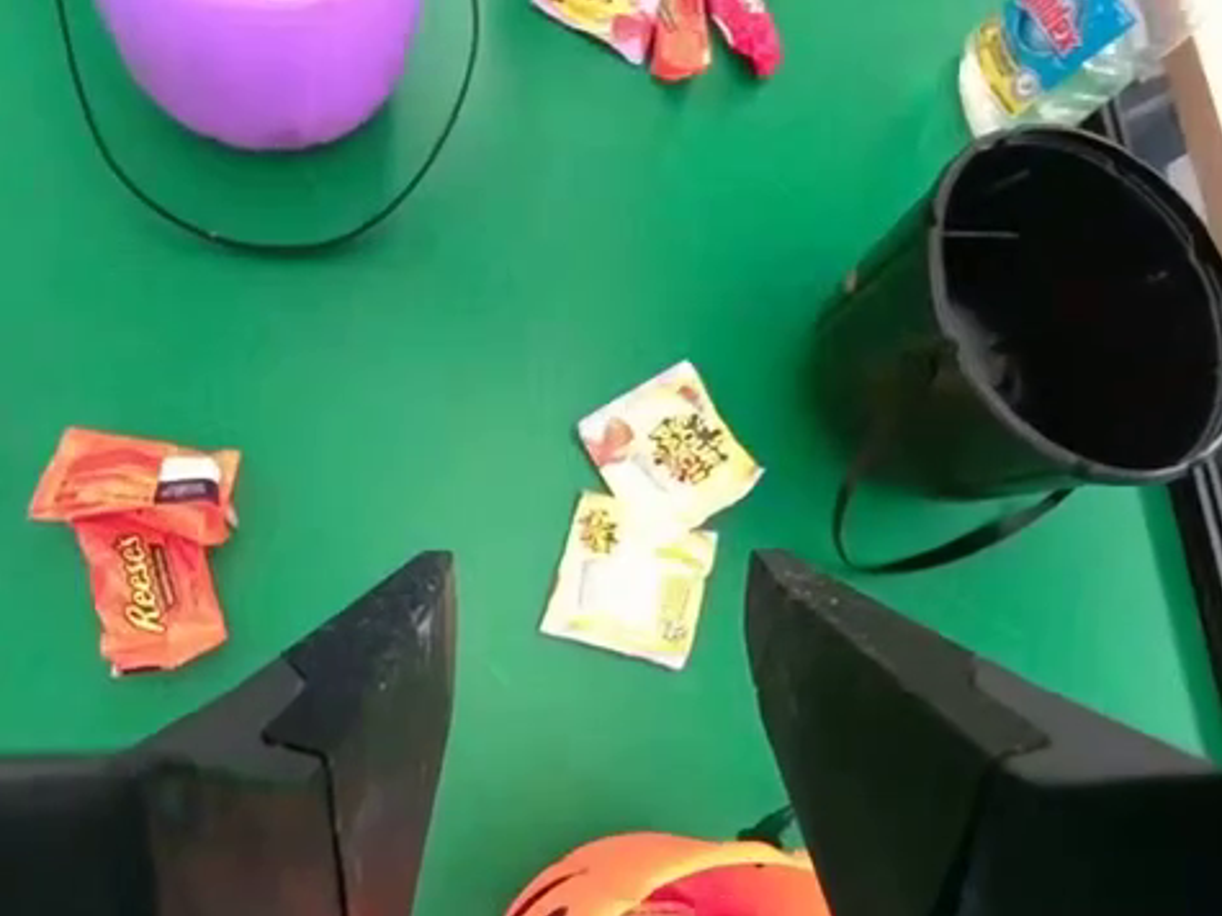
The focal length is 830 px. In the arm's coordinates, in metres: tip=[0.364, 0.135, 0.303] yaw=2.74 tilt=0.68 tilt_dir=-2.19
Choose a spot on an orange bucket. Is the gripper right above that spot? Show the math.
Orange bucket: pixel (662, 876)
Going straight down, the gripper lands at: (435, 679)
Offset right in the image ≈ 0.067 m
Offset up in the image ≈ -0.065 m
Image right, in the arm's axes = (cos(yaw), sin(yaw)) = (cos(2.74), sin(2.74)) = (-0.920, 0.391)
Image up, in the arm's axes = (-sin(yaw), cos(yaw)) = (-0.391, -0.920)
Move = offset right × image right + offset up × image up = 0.067 × (-0.920, 0.391) + (-0.065) × (-0.391, -0.920) = (-0.036, 0.086) m
Goal = tip + move = (0.364, 0.135) + (-0.036, 0.086) = (0.328, 0.221) m
Length of the move = √((-0.036)² + 0.086²) = 0.093 m
Lined up (within 0.02 m)? 0.093 ≥ 0.02, so no
